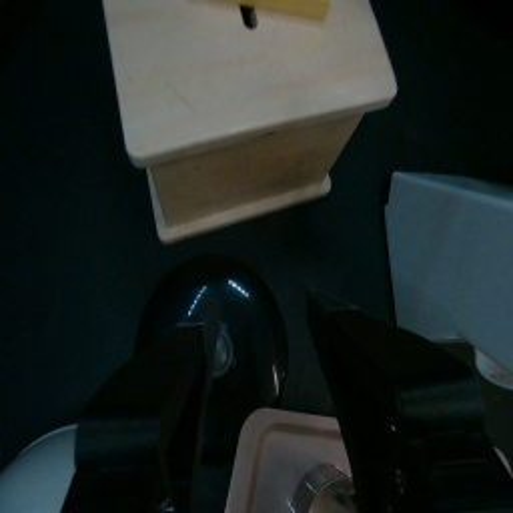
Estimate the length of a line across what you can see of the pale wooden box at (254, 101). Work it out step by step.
Actual span ≈ 14.4 cm
Endpoints: (123, 123), (392, 80)
Span in the image = sqrt((392 - 123)^2 + (123 - 80)^2) = 272 px
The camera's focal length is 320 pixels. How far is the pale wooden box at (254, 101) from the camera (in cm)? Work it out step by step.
Depth = focal length * actual span / span in the image = 320 * 14.4 / 272 = 16.9 cm
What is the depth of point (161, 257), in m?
0.250
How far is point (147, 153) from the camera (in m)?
0.147
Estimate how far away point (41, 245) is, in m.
0.240
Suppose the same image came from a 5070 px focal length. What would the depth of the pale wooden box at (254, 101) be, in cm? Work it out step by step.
Depth = focal length * actual span / span in the image = 5070 * 14.4 / 272 = 268.4 cm
